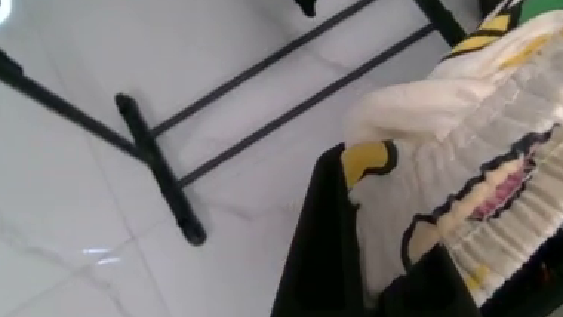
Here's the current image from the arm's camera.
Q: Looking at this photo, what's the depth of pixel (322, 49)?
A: 110.0 cm
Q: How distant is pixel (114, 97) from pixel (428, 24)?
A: 72.8 cm
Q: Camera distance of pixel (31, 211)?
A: 111.6 cm
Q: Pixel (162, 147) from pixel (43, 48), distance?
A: 41.1 cm
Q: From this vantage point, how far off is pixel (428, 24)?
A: 106.5 cm
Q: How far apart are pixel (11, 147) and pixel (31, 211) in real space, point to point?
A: 16.7 cm
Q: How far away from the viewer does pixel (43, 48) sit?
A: 121.8 cm
